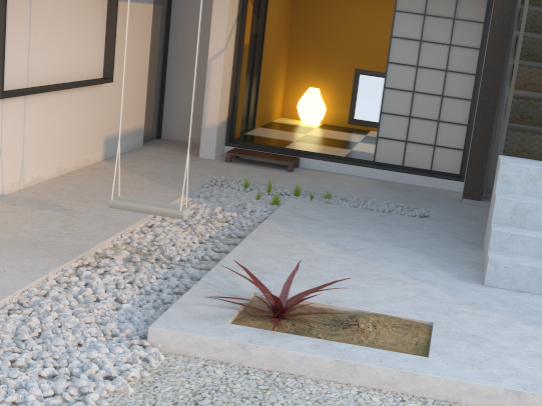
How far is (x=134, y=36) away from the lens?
8.82 m

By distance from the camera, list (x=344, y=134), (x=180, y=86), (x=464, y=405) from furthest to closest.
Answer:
(x=344, y=134)
(x=180, y=86)
(x=464, y=405)

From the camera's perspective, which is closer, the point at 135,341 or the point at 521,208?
the point at 135,341

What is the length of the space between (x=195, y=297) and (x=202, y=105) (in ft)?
17.7

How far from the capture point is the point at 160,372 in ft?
13.4

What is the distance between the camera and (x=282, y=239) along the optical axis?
618 centimetres

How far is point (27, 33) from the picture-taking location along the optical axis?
674cm

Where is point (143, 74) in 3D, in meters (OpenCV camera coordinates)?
(-1.28, -1.30, 9.21)

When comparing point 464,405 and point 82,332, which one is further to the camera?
point 82,332

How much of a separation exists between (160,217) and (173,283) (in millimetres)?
1546

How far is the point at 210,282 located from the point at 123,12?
417 centimetres

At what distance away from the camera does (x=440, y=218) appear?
7404mm

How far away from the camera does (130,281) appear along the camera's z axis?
5.27 meters

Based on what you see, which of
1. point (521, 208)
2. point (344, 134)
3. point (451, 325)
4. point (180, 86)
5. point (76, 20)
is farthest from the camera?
point (344, 134)

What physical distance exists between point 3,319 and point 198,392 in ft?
3.80

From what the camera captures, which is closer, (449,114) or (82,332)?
(82,332)

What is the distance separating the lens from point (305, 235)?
20.9ft

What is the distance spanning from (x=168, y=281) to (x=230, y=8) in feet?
14.3

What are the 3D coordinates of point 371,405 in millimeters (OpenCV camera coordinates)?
(451, 917, 3948)

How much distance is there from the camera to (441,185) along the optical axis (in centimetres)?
908

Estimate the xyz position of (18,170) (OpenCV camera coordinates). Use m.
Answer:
(-1.90, -0.24, 6.95)

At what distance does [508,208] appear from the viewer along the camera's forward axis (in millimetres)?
5847

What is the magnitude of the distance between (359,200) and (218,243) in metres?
2.24
